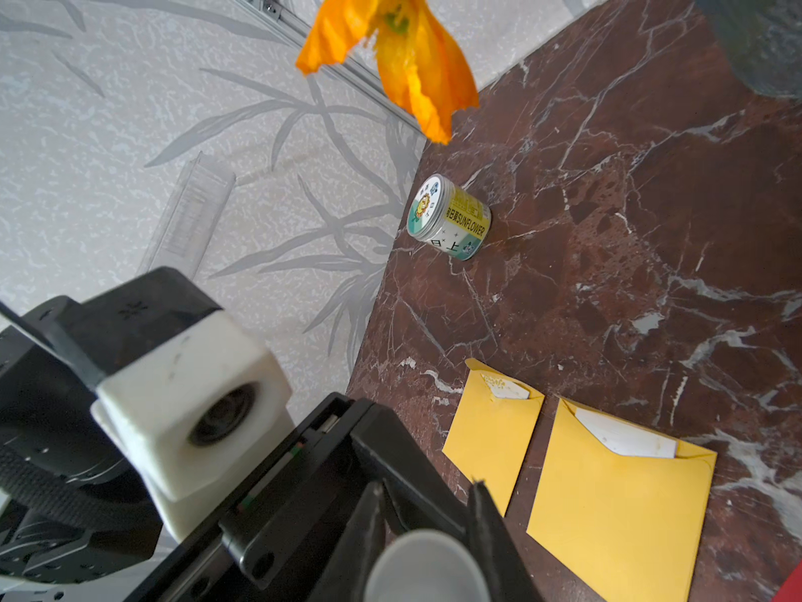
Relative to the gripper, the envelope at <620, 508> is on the right.
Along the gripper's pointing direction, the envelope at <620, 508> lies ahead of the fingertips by 3.5 in.
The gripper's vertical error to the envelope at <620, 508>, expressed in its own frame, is 5.3 in down.
